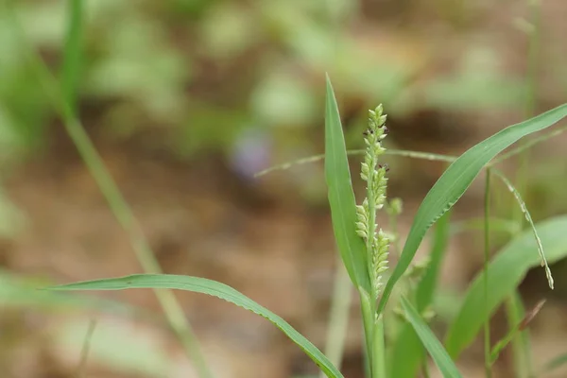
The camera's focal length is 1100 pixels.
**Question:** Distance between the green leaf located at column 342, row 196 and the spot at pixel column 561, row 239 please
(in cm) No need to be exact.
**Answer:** ~12 cm

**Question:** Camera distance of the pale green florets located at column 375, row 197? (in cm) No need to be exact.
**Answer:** ~31 cm

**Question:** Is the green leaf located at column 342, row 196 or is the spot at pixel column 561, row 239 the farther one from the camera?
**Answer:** The spot at pixel column 561, row 239

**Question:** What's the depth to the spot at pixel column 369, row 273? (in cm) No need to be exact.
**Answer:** ~32 cm

